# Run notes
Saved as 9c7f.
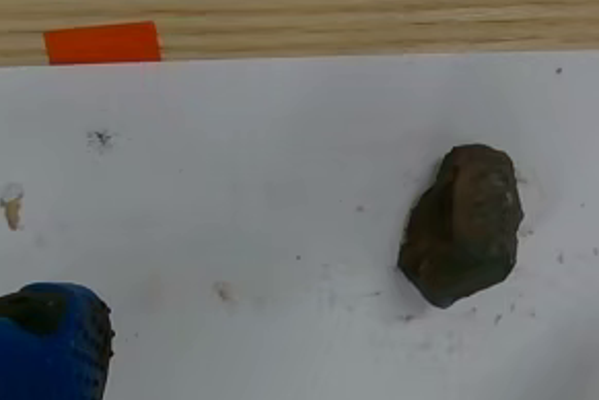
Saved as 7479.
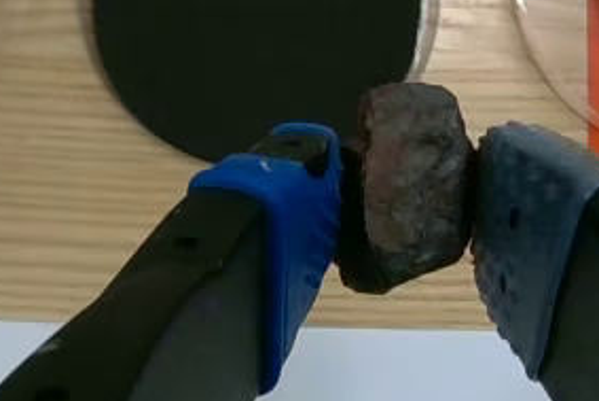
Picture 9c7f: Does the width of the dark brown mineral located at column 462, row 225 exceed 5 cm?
no
